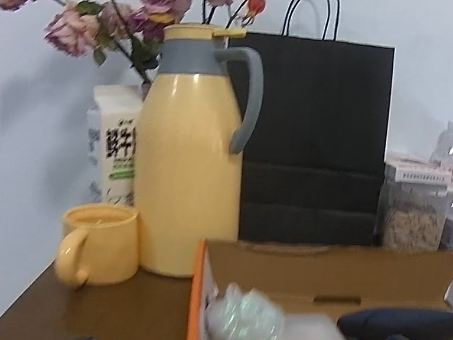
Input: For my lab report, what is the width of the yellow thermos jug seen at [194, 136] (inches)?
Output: 5.2 inches
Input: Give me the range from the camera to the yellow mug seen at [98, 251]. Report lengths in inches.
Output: 19.8 inches
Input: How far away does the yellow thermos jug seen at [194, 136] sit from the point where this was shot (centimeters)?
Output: 50.8 centimeters
